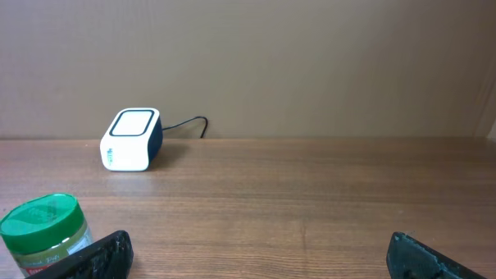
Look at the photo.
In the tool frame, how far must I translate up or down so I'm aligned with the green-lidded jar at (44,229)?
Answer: 0.102 m down
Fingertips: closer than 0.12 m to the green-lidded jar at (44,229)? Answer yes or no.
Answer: no
